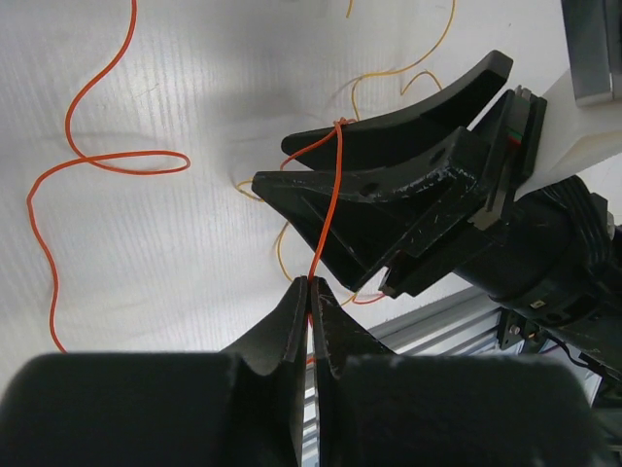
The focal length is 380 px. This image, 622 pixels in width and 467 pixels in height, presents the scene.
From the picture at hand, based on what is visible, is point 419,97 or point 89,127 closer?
point 89,127

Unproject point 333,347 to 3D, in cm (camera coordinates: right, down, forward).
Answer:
(0.7, 2.2, 7.8)

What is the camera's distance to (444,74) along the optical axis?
0.294 metres

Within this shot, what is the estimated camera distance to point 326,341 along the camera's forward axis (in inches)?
3.24

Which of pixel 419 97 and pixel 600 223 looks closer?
pixel 600 223

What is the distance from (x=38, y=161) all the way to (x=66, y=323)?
98 millimetres

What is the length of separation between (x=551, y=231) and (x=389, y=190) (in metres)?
0.076

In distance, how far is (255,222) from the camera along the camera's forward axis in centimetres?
26.5

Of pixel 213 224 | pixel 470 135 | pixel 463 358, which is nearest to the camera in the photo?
pixel 463 358

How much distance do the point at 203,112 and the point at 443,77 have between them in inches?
7.59

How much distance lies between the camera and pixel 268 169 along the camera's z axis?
0.254m

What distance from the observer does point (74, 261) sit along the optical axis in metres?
0.219

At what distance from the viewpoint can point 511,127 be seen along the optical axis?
14.6 cm

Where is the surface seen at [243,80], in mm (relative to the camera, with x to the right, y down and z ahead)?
(-34, -97, 226)

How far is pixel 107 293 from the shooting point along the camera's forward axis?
0.235 m

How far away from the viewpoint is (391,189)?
5.76 inches

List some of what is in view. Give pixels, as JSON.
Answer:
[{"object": "red cable", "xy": [333, 200]}]
